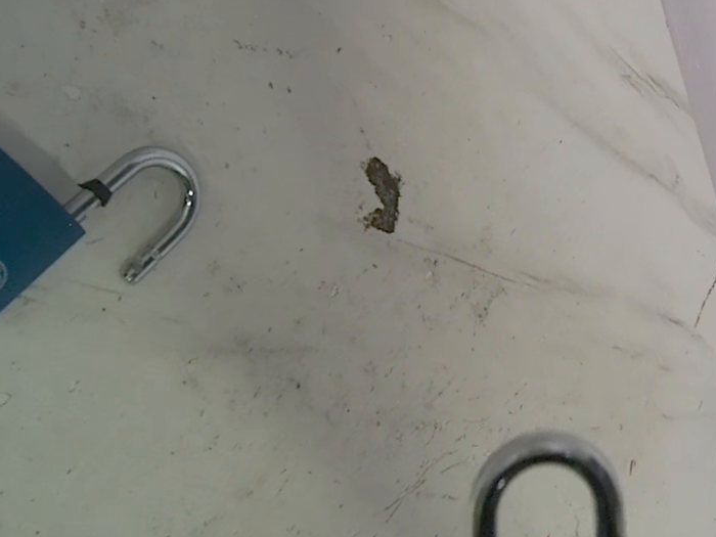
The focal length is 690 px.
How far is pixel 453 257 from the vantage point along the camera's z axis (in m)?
0.340

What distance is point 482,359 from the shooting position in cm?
36.2

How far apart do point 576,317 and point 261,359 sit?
0.214 m

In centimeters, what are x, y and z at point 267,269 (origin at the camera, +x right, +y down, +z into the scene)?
(-3.0, 0.0, 27.9)

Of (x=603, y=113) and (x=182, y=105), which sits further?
(x=603, y=113)

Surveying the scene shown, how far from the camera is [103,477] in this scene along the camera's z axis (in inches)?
9.93

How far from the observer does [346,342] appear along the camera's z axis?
305 millimetres

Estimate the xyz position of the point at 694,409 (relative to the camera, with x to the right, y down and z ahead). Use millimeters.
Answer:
(284, 115, 544)

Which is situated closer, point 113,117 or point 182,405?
point 113,117

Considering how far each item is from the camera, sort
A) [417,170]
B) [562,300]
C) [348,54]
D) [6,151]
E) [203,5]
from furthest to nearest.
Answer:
[562,300], [417,170], [348,54], [203,5], [6,151]

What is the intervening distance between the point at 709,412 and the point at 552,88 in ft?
1.153

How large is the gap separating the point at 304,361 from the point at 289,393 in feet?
0.040

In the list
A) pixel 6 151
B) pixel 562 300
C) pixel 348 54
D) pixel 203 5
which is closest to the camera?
pixel 6 151

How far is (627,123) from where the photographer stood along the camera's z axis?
43.1cm

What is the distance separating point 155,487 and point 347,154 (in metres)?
0.131

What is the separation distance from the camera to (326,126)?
28.8cm

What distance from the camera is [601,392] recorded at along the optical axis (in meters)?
0.441

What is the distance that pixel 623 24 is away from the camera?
0.418 m

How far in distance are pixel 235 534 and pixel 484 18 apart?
0.779 feet

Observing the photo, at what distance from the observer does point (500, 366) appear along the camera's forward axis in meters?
0.372

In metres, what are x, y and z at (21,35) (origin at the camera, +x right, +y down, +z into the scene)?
(-0.089, -0.062, 0.225)

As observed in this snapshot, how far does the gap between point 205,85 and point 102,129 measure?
0.116ft
